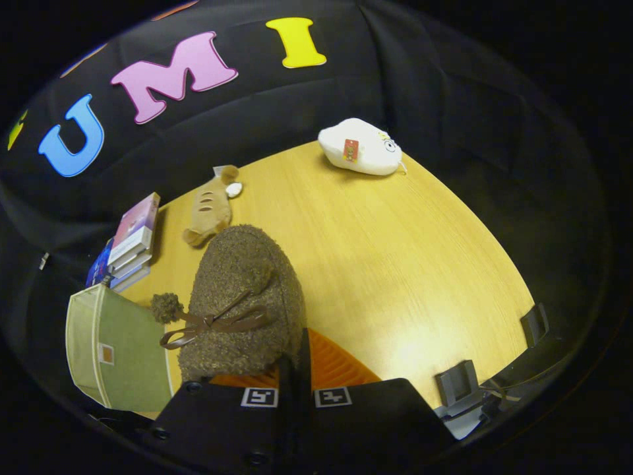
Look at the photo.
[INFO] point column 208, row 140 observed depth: 0.59 m
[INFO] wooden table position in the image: column 397, row 264
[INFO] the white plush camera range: 0.38 m
